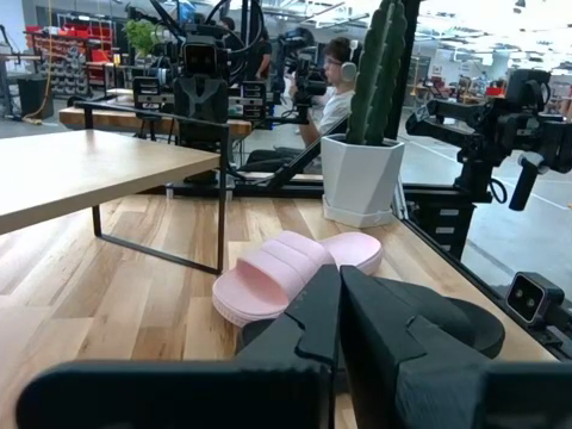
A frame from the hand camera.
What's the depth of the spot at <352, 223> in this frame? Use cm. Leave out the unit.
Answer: 66.2
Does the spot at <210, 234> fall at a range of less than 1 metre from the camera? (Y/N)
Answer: Y
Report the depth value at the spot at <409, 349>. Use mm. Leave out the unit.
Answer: 61
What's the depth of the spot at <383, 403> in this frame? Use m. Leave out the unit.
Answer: 0.067
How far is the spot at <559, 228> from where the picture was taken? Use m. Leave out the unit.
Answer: 3.363
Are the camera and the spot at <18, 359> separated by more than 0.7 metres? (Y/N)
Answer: N
